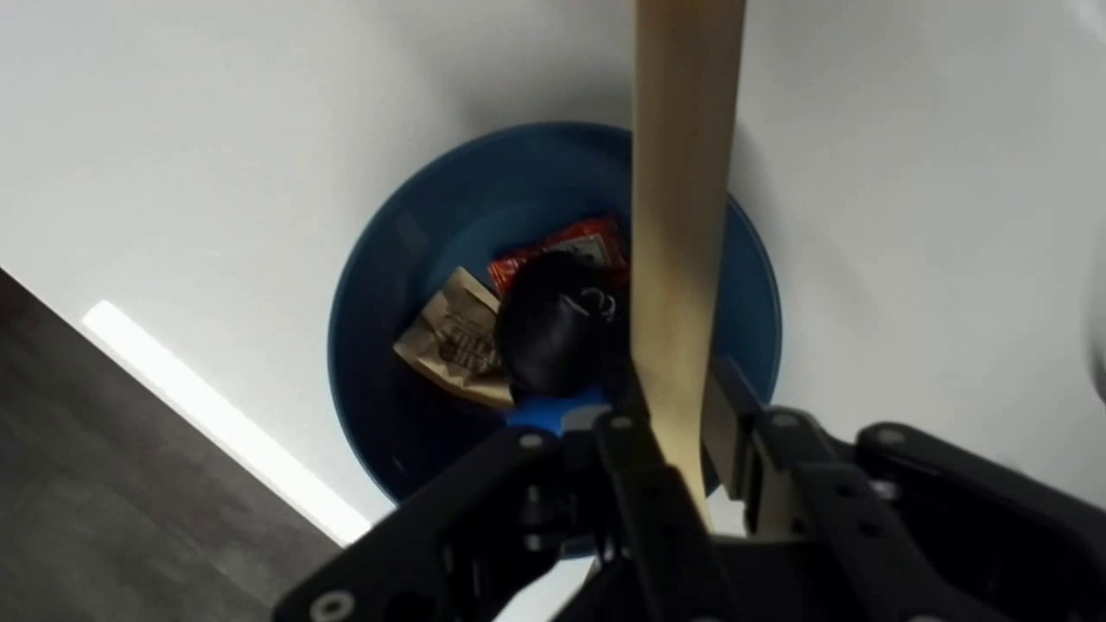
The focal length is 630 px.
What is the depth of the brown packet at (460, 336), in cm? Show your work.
Actual size ≈ 4.7 cm
Endpoints: (425, 306), (506, 375)
Size in pixels = √((506 − 425)² + (375 − 306)²) = 106 px
Distance from the camera = focal length × actual size ÷ size in pixels = 630 × 4.7 ÷ 106 = 27.9 cm
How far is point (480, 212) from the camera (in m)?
0.28
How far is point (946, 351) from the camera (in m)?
0.32
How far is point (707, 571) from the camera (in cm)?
7.9
